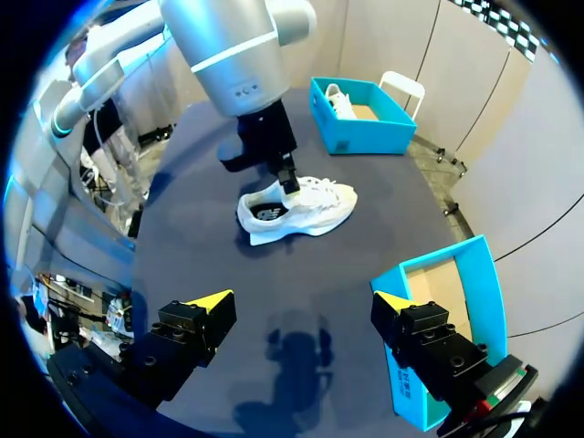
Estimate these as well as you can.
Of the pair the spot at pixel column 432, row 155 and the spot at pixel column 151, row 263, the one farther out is the spot at pixel column 432, row 155.
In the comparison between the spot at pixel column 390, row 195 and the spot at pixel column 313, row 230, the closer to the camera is the spot at pixel column 313, row 230.
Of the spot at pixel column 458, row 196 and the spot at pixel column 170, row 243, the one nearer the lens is the spot at pixel column 170, row 243.
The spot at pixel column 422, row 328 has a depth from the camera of 63 millimeters.
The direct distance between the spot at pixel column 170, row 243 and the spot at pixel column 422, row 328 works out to 556 millimeters.
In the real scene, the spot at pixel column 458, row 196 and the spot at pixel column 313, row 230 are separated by 1676 millimeters, point to point.
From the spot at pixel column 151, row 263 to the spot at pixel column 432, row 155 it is 2606 millimeters.
